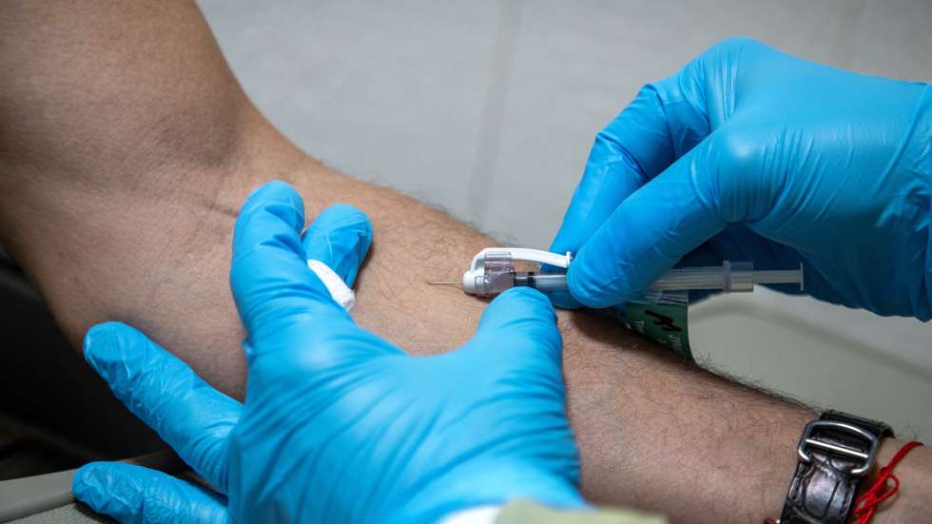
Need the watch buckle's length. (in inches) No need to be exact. 1 in
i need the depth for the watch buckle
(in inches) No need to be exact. 13 in
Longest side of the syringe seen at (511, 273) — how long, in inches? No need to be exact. 5 in
